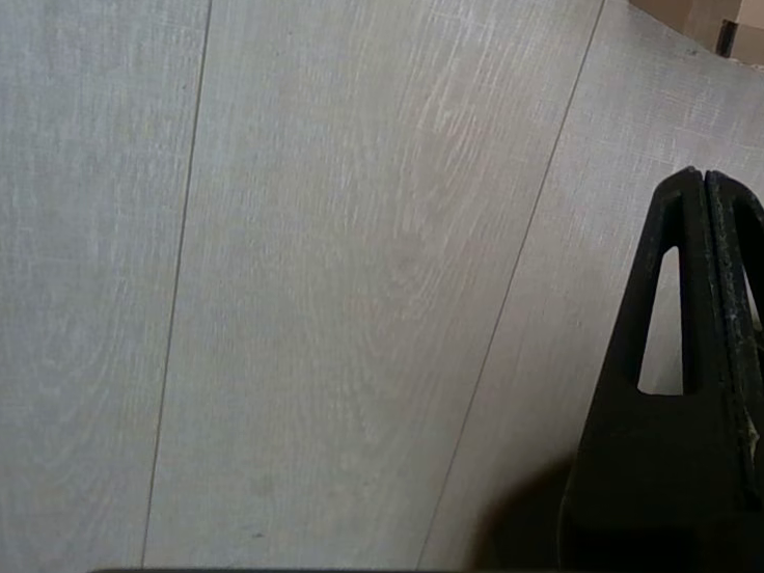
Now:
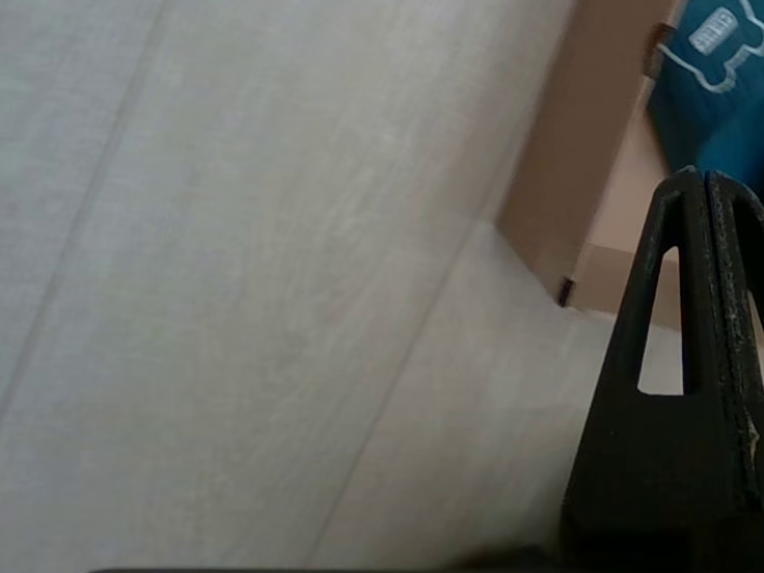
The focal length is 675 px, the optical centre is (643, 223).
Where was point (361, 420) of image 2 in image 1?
[487, 313]
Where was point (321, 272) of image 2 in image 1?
[425, 170]
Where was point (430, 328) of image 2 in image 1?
[540, 218]
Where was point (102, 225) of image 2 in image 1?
[213, 143]
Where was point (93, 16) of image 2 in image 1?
out of view
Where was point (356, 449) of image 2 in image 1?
[486, 340]
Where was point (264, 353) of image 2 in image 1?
[385, 255]
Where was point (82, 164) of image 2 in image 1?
[181, 83]
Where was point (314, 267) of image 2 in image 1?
[417, 166]
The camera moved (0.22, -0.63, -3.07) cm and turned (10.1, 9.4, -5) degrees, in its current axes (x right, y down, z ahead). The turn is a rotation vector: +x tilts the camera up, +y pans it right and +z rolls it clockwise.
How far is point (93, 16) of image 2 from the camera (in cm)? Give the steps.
Same point in image 1: out of view, so can't triangulate
Depth ≈ 29.7 cm
